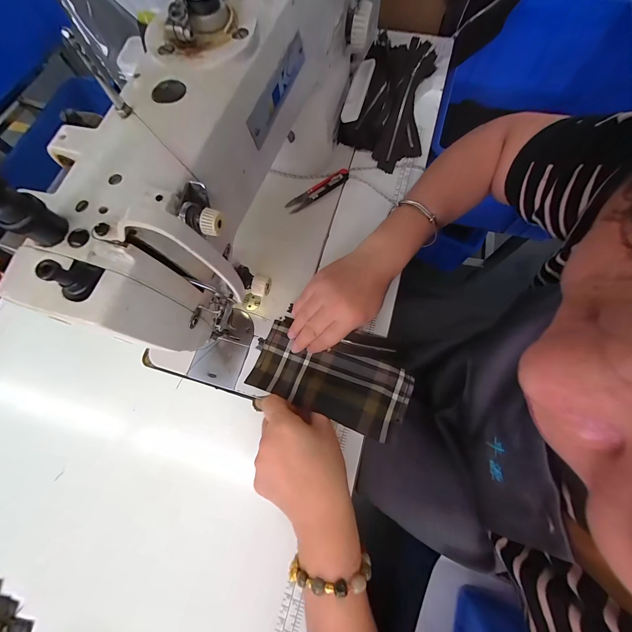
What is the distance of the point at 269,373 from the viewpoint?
337 mm

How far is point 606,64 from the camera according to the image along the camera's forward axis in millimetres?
811

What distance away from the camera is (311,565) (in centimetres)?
22.5

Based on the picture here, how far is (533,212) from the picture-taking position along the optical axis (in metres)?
0.29

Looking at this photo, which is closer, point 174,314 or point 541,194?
point 174,314

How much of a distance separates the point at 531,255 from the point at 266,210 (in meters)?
0.94

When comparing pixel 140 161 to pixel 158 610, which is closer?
pixel 140 161

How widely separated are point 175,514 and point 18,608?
6.87 inches

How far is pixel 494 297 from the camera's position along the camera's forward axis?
1.00 meters

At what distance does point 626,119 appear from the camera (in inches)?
8.93

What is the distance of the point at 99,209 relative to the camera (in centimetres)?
15.0

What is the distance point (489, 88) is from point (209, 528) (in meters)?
1.20

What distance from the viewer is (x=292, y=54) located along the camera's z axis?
0.737 ft

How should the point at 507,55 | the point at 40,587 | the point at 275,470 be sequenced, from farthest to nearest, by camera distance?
the point at 507,55 → the point at 40,587 → the point at 275,470

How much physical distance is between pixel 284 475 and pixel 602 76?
1.39 metres

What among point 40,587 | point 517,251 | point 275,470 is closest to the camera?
point 275,470

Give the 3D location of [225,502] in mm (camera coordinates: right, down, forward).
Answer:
(-160, 331, 485)

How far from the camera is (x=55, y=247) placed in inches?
5.65

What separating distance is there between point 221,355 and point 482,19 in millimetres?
678

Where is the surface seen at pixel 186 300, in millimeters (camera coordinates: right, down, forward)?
(-89, -11, 189)

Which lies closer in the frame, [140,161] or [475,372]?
[140,161]

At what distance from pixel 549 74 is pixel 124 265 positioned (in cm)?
119.4

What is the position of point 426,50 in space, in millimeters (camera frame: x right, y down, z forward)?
(176, -423, 436)
